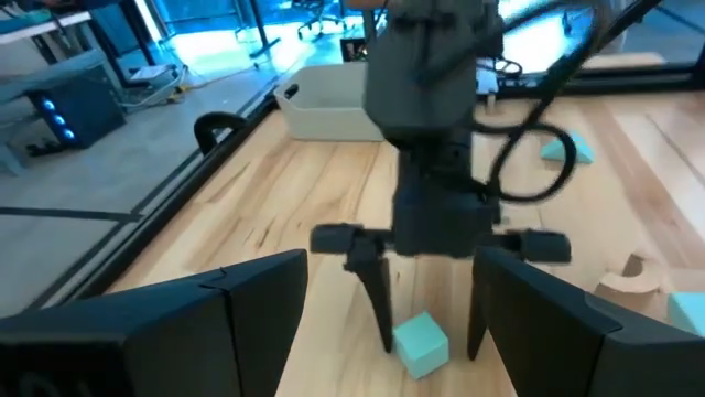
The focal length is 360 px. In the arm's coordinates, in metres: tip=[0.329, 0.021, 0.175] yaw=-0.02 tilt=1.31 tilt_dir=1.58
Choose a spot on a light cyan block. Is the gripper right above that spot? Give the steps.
Light cyan block: at (686, 302)
Where the gripper would land: below the picture
Offset right in the picture ≈ 0.218 m
Offset up in the picture ≈ 0.094 m
Picture right, in the arm's axes = (cos(yaw), sin(yaw)) = (cos(-0.02), sin(-0.02)) = (1.000, -0.020)
Picture up, in the arm's axes = (-sin(yaw), cos(yaw)) = (0.020, 1.000)
Move = offset right × picture right + offset up × picture up = 0.218 × (1.000, -0.020) + 0.094 × (0.020, 1.000) = (0.220, 0.090) m
Target = tip + move = (0.329, 0.021) + (0.220, 0.090) = (0.549, 0.111) m
Distance to move = √(0.220² + 0.090²) = 0.238 m
Lined up (within 0.02 m)? 0.238 ≥ 0.02, so no
